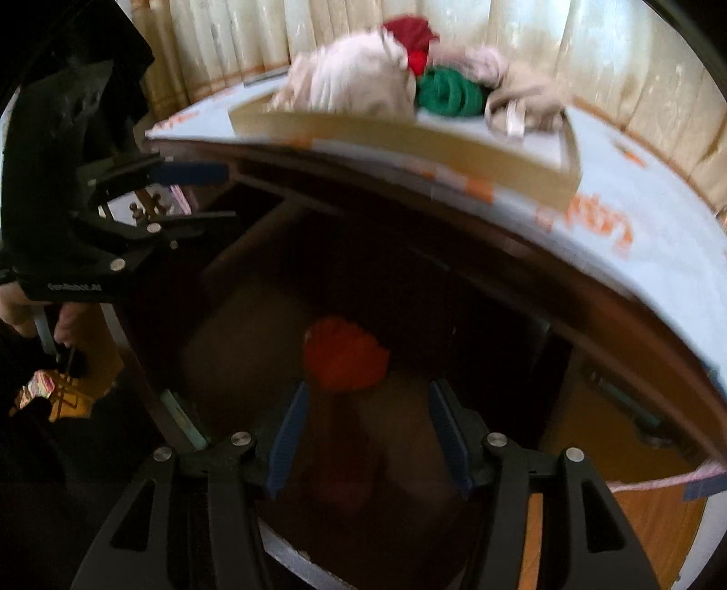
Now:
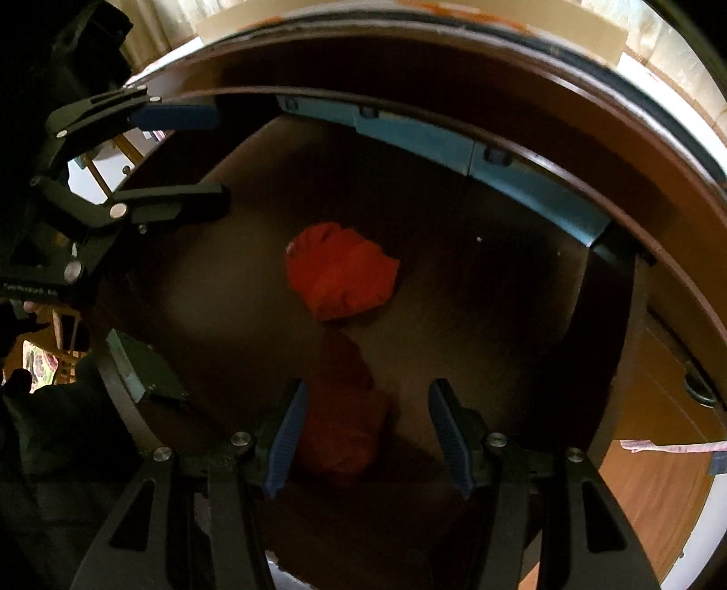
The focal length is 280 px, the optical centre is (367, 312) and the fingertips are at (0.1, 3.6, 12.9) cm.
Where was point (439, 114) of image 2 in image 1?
[424, 242]
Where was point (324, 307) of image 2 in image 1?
[332, 384]
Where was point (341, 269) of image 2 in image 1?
[346, 356]
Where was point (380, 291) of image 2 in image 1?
[375, 374]
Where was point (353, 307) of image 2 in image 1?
[354, 386]
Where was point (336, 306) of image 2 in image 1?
[342, 384]
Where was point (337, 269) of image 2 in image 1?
[343, 355]
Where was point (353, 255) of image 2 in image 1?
[356, 345]
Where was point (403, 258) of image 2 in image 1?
[393, 351]
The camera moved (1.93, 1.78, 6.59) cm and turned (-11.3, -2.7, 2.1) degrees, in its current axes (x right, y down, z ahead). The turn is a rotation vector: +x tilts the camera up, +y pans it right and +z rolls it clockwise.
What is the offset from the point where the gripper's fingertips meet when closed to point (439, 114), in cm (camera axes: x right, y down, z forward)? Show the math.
Same point in image 1: (424, 242)
Lens distortion: too large to triangulate
Depth by eye ≈ 11.8 cm
Right of the camera ≈ 3.9 cm
Down from the camera ≈ -10.6 cm
From the fingertips = (right, down, depth) − fingertips = (3.9, -10.6, 11.8) − (0.1, 3.6, 12.9) = (3.8, -14.2, -1.1) cm
Between the fingers? no
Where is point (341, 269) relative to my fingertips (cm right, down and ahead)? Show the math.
Same point in image 1: (346, 356)
Lens distortion: small
With the camera's turn undone = (346, 356) rotated by (11.3, 2.7, -2.1) degrees = (360, 301)
Shift in y = 301 − 269 = 32 px
Pixels from centre = 301 − 312 = -11 px
Depth = (focal length × move down − pixels from centre × move ahead) ÷ shift = (280 × 1.78 − (-11) × 6.59) ÷ 32 = (498.4 − (-72.49)) ÷ 32 = 570.89 ÷ 32 = 17.8 cm
Right of the camera = (x − centre x) × depth ÷ focal length = (341 − 367) × 17.8 ÷ 280 = -1.7 cm
Down from the camera = (y − centre y) × depth ÷ focal length = (269 − 312) × 17.8 ÷ 280 = -2.7 cm
From the fingertips = (right, down, depth) − fingertips = (-1.7, -2.7, 17.8) − (0.1, 3.6, 12.9) = (-1.8, -6.3, 4.9) cm
Between the fingers? no
